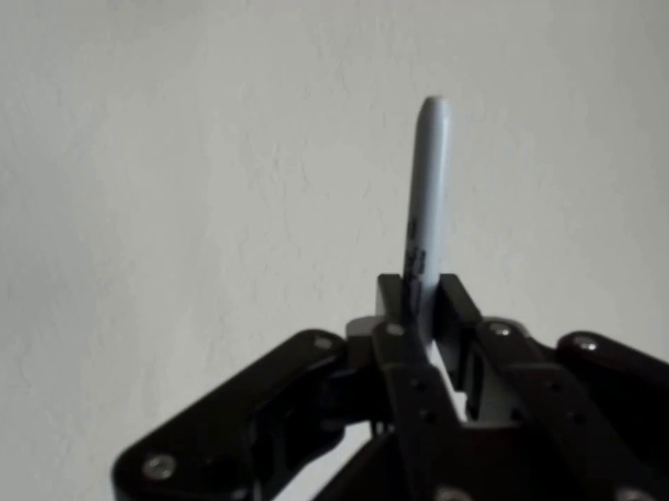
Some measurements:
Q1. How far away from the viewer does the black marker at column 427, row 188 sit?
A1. 14.4cm

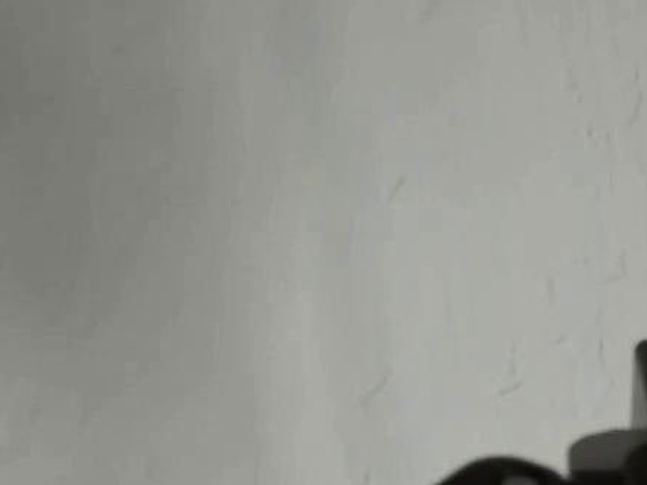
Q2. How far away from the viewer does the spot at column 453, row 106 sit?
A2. 28.2cm

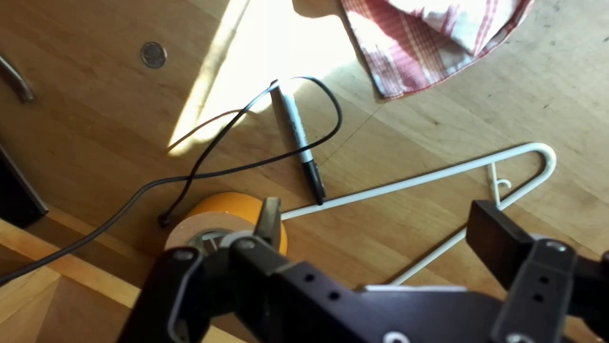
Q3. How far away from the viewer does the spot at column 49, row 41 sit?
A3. 34.4cm

